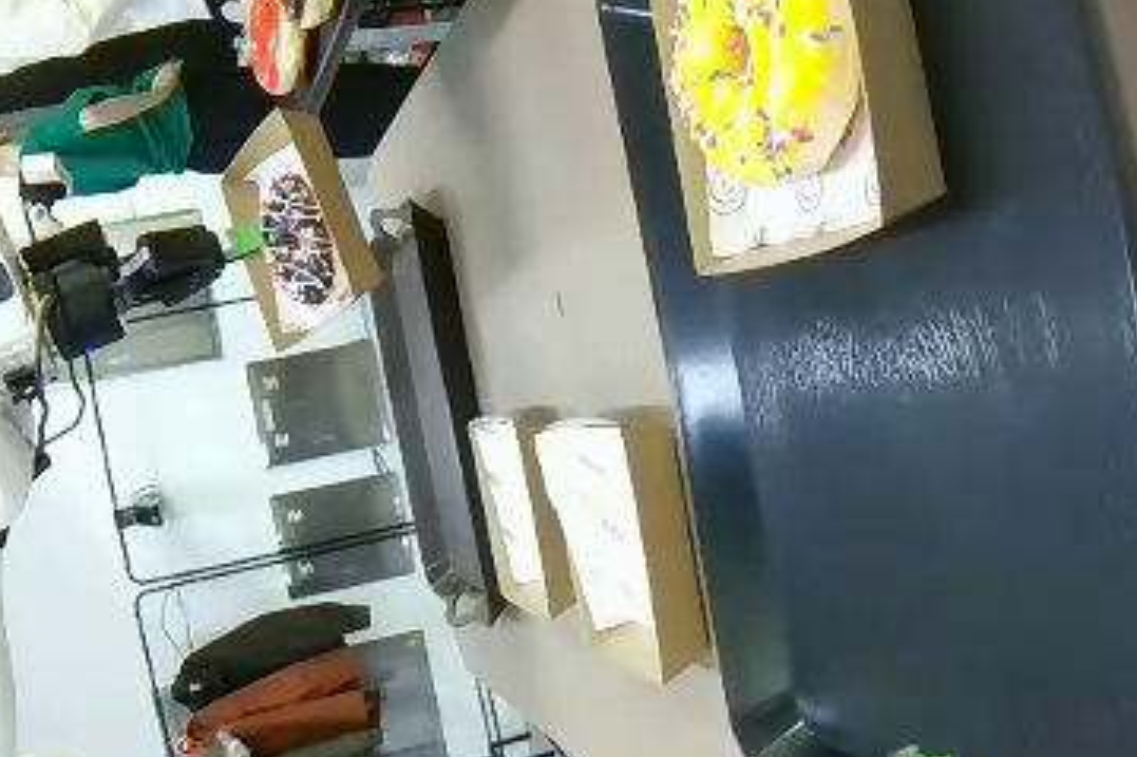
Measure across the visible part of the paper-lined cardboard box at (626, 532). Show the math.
Physical span: about 15.0 cm
Opposite edges: (598, 419), (664, 683)
Apparent span = sqrt((664 - 598)^2 + (683 - 419)^2) = 272 px
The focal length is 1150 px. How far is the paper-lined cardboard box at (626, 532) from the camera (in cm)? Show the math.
Distance from the camera = focal length * physical span / apparent span = 1150 * 15.0 / 272 = 63.4 cm
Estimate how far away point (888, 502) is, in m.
0.413
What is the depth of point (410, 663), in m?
4.619
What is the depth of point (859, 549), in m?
0.438
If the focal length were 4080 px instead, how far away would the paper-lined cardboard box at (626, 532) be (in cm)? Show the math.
Distance from the camera = focal length * physical span / apparent span = 4080 * 15.0 / 272 = 225.0 cm
